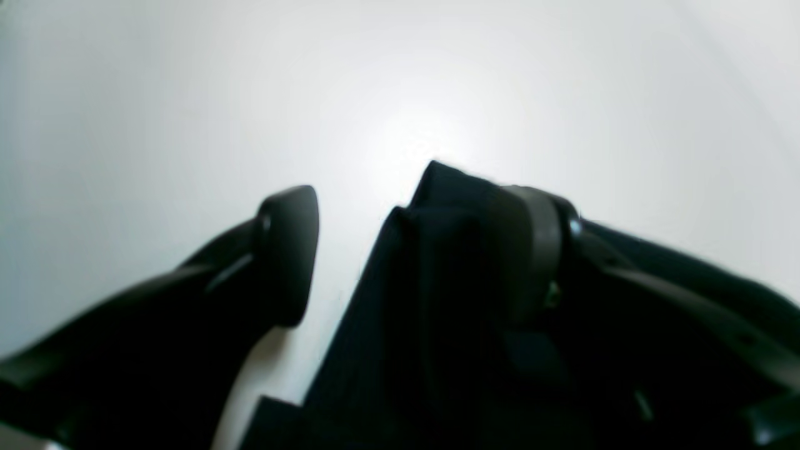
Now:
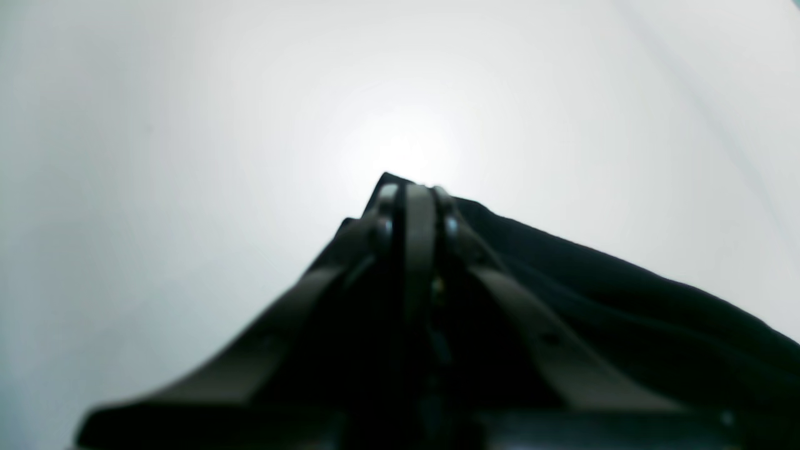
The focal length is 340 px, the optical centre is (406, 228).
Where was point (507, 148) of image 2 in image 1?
[554, 128]
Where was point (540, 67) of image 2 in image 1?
[589, 42]
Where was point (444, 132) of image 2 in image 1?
[488, 111]
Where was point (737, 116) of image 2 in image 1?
[798, 96]
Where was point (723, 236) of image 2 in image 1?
[783, 224]
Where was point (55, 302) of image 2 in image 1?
[99, 282]
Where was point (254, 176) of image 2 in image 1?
[294, 155]
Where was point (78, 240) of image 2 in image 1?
[119, 219]
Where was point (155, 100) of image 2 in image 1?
[192, 76]
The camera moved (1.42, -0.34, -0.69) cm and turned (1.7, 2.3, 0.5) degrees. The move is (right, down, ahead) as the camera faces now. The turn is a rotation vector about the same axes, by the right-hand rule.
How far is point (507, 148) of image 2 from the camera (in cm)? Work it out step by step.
Same point in image 1: (554, 128)
Lens distortion: small
With the camera's turn undone = (554, 128) rotated by (-1.7, -2.3, -0.5) degrees = (536, 139)
Disparity in x = 536 - 507 = 29 px
Pixels from centre = 536 - 406 = 130 px
Depth = (focal length × move right - pixels from centre × move ahead) / disparity = (340 × 1.42 - 130 × (-0.69)) / 29 = (482.8 - (-89.7)) / 29 = 572.5 / 29 = 19.7 cm
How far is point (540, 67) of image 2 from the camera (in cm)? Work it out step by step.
Same point in image 1: (589, 42)
Lens distortion: small
With the camera's turn undone = (589, 42) rotated by (-1.7, -2.3, -0.5) degrees = (568, 57)
Disparity in x = 568 - 540 = 28 px
Pixels from centre = 568 - 406 = 162 px
Depth = (focal length × move right - pixels from centre × move ahead) / disparity = (340 × 1.42 - 162 × (-0.69)) / 28 = (482.8 - (-111.78)) / 28 = 594.58 / 28 = 21.2 cm
